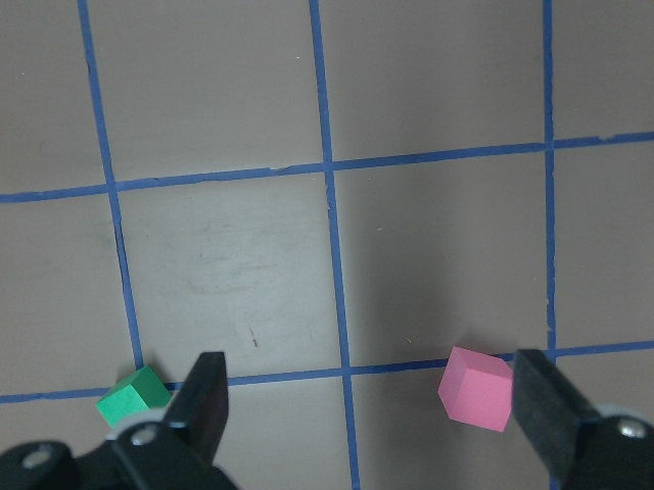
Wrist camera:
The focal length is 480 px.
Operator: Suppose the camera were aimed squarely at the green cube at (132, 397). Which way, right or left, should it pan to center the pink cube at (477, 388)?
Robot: Right.
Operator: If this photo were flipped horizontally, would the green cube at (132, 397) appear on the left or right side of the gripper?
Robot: Right.
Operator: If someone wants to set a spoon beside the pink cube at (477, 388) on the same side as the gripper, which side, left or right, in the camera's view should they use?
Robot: Left.
